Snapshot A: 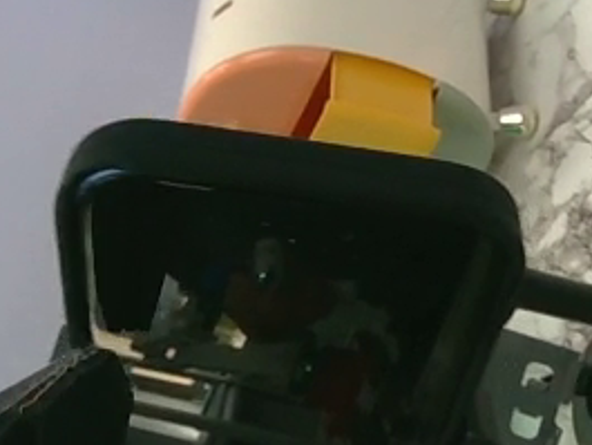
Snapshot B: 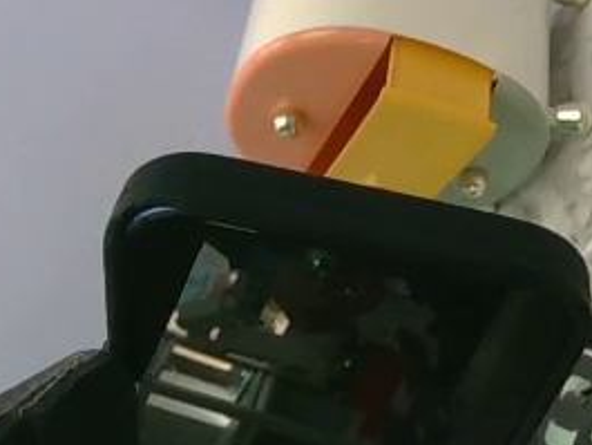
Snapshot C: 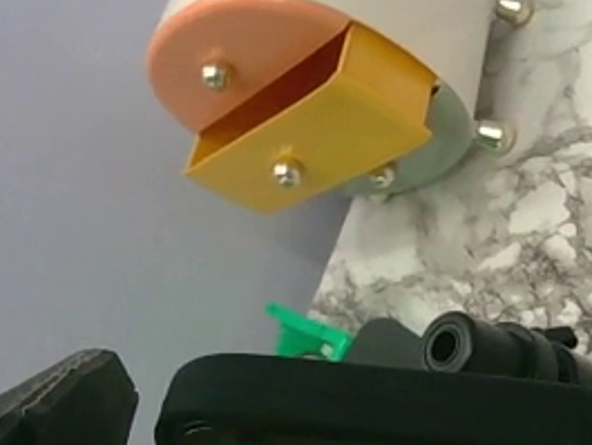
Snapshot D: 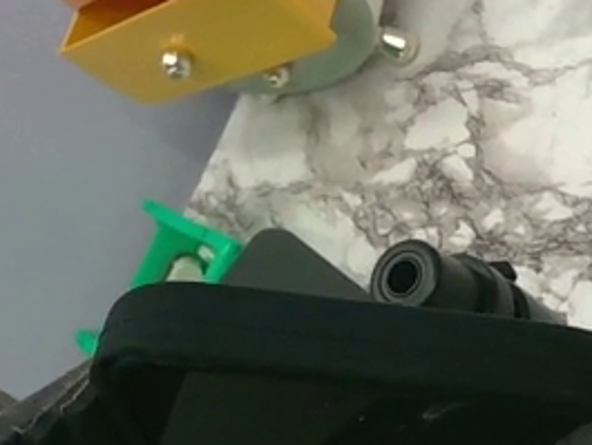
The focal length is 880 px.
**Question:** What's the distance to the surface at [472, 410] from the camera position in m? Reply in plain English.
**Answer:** Along the camera's viewing axis, the surface at [472, 410] is 0.118 m out.

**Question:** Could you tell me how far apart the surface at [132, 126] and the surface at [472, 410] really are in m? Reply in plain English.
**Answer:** The segment joining the surface at [132, 126] and the surface at [472, 410] has a length of 0.737 m.

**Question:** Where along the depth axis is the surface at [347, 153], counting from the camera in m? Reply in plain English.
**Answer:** The image puts the surface at [347, 153] at a depth of 0.662 m.

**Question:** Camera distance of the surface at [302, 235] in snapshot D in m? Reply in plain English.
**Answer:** The surface at [302, 235] in snapshot D sits 0.663 m from the camera.

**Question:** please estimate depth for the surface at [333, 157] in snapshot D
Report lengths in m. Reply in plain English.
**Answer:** The estimated depth of the surface at [333, 157] in snapshot D from the camera is 0.673 m.

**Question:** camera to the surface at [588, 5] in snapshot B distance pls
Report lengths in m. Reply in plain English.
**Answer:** The distance from the camera to the surface at [588, 5] in snapshot B is 0.690 m.

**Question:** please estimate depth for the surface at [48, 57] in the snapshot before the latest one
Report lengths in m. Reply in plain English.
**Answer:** From where the picture was taken, the surface at [48, 57] in the snapshot before the latest one is about 0.775 m away.

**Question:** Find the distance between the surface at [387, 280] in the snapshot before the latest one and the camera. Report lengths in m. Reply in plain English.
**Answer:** The surface at [387, 280] in the snapshot before the latest one has a depth from the camera of 0.732 m.

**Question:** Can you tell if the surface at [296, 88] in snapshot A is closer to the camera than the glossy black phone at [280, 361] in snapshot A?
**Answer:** No

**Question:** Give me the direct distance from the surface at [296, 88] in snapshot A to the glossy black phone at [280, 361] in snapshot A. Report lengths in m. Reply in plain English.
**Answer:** Taking depth into account, the surface at [296, 88] in snapshot A and the glossy black phone at [280, 361] in snapshot A are 0.449 m apart.

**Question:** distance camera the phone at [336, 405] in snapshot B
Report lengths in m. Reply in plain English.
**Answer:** Measured from the camera, the phone at [336, 405] in snapshot B is 0.158 m away.

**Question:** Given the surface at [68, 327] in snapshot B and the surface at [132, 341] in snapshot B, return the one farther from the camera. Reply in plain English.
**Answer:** Between the surface at [68, 327] in snapshot B and the surface at [132, 341] in snapshot B, the one lying at greater depth is the surface at [68, 327] in snapshot B.

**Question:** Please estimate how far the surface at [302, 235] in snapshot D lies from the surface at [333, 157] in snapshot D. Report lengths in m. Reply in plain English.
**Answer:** The 3D distance between the surface at [302, 235] in snapshot D and the surface at [333, 157] in snapshot D comes to 0.065 m.

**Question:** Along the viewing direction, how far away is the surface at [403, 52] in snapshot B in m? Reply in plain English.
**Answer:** The surface at [403, 52] in snapshot B sits 0.561 m from the camera.

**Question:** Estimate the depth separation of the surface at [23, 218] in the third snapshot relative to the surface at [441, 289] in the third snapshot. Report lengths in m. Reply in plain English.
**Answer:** Subtracting the depth of the surface at [441, 289] in the third snapshot from that of the surface at [23, 218] in the third snapshot gives 0.112 m.

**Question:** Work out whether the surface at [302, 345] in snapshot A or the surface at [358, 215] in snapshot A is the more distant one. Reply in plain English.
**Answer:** Comparing the surface at [358, 215] in snapshot A and the surface at [302, 345] in snapshot A, the more distant object is the surface at [302, 345] in snapshot A.

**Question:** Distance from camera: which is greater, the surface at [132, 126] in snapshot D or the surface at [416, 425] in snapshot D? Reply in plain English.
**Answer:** Of the surface at [132, 126] in snapshot D and the surface at [416, 425] in snapshot D, the one with the larger depth is the surface at [132, 126] in snapshot D.

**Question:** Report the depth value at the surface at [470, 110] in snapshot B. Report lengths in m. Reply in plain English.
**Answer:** From where the picture was taken, the surface at [470, 110] in snapshot B is about 0.562 m away.

